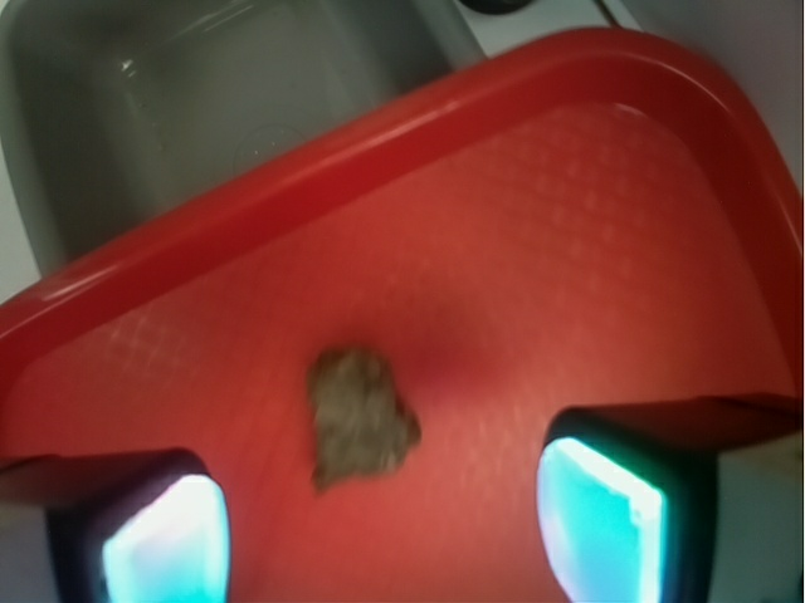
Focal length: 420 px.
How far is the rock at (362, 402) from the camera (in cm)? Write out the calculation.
Actual size: about 4.1 cm
Opposite edges: (358, 345), (368, 477)
Size in pixels = sqrt((368 - 358)^2 + (477 - 345)^2) = 132 px
Depth = focal length * actual size / size in pixels = 420 * 4.1 / 132 = 13.0 cm
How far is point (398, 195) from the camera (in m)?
0.132
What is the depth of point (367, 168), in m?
0.126
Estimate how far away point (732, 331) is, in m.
0.124
